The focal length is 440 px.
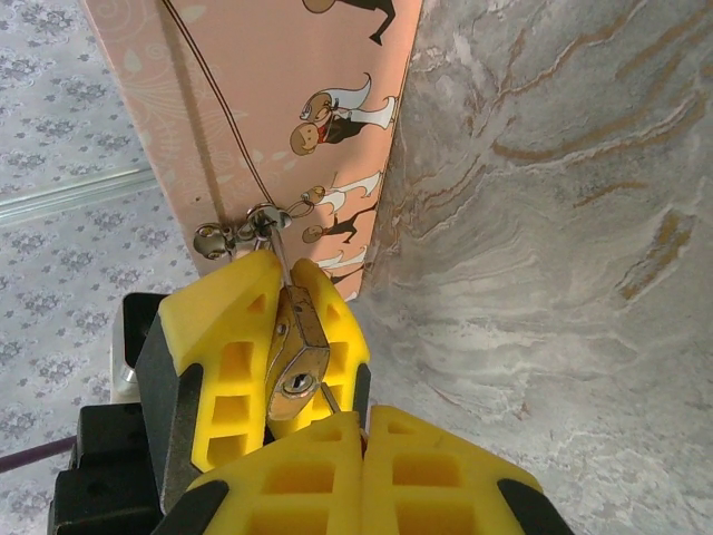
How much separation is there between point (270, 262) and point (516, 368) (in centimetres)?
8.6

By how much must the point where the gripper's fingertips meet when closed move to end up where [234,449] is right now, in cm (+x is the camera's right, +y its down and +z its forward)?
(-3.5, 1.4, 2.5)

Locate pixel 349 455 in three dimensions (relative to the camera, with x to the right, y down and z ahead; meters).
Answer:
(-0.001, 0.031, 0.071)

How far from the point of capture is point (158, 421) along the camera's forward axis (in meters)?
0.118

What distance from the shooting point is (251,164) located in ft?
0.479

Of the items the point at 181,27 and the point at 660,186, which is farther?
the point at 181,27

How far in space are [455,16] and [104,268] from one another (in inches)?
30.87

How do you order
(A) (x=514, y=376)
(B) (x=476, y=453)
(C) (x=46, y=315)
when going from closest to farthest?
(B) (x=476, y=453) < (A) (x=514, y=376) < (C) (x=46, y=315)

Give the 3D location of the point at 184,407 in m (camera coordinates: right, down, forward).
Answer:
(-0.044, 0.035, 0.109)

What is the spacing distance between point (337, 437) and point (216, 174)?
0.099 metres

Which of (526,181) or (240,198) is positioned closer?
(526,181)

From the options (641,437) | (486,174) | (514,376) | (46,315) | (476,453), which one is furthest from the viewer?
(46,315)

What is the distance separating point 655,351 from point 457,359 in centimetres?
9.4

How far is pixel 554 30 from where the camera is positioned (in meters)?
0.089

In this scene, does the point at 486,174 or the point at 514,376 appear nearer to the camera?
the point at 486,174

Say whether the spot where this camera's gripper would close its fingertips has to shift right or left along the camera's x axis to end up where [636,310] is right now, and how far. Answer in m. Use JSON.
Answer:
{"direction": "right", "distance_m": 0.059}

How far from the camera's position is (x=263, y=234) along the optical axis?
0.166 m

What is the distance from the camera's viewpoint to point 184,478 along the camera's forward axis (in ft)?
0.359

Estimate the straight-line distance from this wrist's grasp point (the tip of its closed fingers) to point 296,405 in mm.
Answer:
34

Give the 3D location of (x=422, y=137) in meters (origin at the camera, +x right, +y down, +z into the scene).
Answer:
(0.022, -0.045, 0.149)

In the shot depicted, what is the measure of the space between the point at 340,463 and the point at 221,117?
10.3 cm

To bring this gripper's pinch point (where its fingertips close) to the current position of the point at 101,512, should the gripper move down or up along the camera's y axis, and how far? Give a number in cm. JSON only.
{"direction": "down", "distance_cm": 3.5}

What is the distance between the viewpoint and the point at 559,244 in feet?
0.352

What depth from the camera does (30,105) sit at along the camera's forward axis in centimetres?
60.2

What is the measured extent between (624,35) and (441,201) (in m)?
0.079

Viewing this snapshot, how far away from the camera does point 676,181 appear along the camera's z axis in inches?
3.01

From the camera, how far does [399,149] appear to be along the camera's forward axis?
6.56 inches
